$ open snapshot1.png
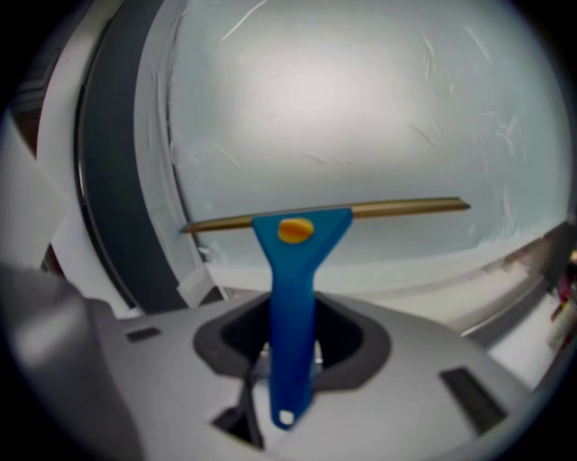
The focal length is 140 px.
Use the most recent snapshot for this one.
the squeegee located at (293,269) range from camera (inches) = 4.1
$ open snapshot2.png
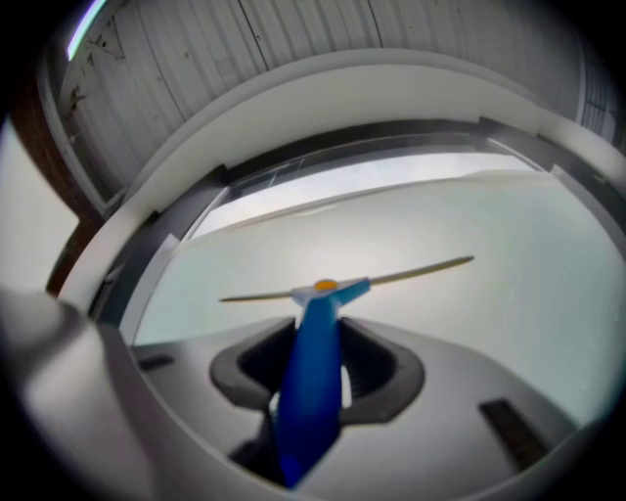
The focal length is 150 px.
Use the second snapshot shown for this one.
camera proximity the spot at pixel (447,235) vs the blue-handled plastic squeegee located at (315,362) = blue-handled plastic squeegee located at (315,362)
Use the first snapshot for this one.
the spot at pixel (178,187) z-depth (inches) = 6.5
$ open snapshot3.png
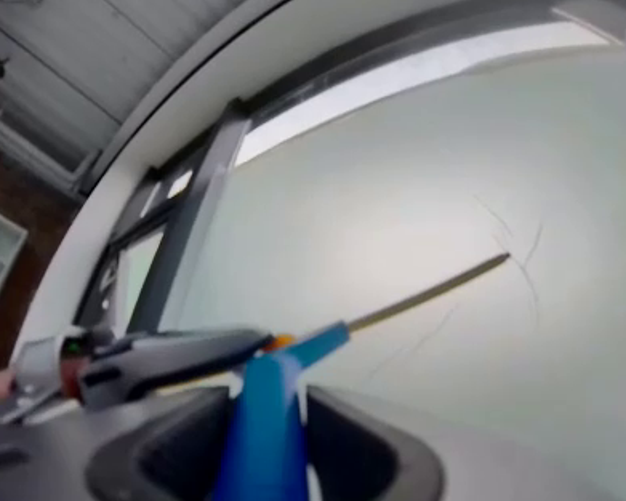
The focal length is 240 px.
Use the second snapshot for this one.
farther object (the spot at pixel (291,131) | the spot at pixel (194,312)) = spot at pixel (291,131)
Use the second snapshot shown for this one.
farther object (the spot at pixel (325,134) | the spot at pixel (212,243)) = spot at pixel (325,134)
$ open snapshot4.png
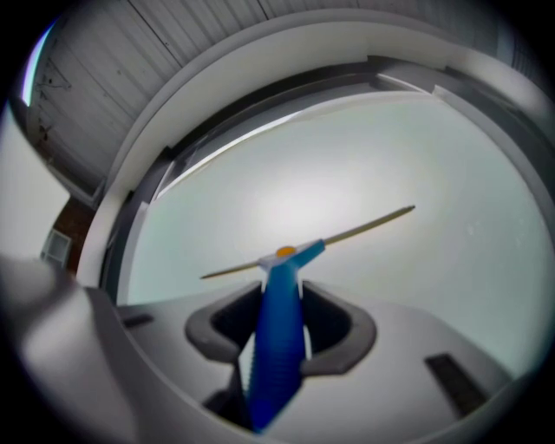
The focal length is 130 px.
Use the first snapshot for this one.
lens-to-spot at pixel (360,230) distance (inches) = 5.4
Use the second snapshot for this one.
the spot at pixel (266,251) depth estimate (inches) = 10.4
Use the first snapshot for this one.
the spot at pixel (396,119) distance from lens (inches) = 3.4
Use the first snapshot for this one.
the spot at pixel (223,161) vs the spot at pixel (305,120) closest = spot at pixel (305,120)
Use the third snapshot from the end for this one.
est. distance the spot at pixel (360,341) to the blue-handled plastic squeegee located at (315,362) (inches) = 1.2
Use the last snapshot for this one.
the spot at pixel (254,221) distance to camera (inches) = 9.3
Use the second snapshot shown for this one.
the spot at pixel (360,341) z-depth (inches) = 3.0
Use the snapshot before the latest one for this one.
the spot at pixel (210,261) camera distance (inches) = 27.4
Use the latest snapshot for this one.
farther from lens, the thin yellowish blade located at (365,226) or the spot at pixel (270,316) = thin yellowish blade located at (365,226)
